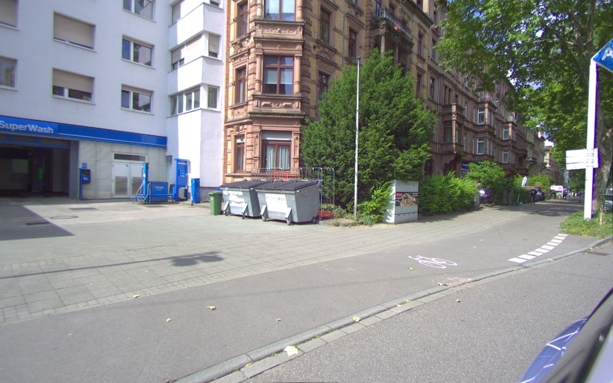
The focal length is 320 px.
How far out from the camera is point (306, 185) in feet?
34.5

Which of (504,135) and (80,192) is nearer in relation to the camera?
(80,192)

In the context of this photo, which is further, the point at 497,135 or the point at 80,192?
the point at 497,135

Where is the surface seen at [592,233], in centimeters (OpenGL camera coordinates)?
(1004, -152, -1096)

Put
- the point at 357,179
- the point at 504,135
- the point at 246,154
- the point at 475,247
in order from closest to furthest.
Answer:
the point at 475,247 → the point at 357,179 → the point at 246,154 → the point at 504,135

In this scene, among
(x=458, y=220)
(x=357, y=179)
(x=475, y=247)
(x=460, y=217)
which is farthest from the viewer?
(x=460, y=217)

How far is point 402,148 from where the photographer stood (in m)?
12.5

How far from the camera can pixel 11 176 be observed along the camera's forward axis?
22.5 meters

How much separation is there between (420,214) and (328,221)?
5720mm

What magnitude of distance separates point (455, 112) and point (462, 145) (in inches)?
140

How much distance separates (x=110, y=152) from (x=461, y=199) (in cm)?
2022

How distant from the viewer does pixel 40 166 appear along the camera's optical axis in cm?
2185

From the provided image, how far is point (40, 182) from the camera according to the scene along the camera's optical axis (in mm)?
21866

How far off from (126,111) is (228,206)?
428 inches

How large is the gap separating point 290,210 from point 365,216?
278 centimetres

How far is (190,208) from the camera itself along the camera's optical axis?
15193 millimetres

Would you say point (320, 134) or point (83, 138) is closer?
point (320, 134)

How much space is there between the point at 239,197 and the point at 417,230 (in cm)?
653

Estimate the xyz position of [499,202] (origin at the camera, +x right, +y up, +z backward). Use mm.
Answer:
(17198, -1258, -27685)

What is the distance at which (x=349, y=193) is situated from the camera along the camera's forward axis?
11772 millimetres

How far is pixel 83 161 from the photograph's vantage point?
17.5m

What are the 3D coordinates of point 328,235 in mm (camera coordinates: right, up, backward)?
(702, -1247, -8623)

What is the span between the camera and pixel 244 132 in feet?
56.4
